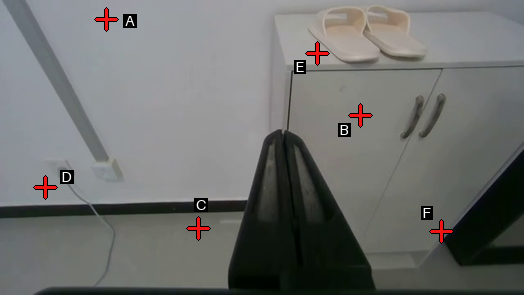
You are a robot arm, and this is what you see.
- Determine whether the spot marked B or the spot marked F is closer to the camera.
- The spot marked B sits closer.
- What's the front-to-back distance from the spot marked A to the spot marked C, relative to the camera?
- The spot marked C sits 14.2 in further back.
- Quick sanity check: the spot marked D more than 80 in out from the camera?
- No.
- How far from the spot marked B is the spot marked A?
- Roughly 20.6 in.
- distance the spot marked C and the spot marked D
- Roughly 19.2 in.
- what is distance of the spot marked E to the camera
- The spot marked E sits about 15.3 in away.
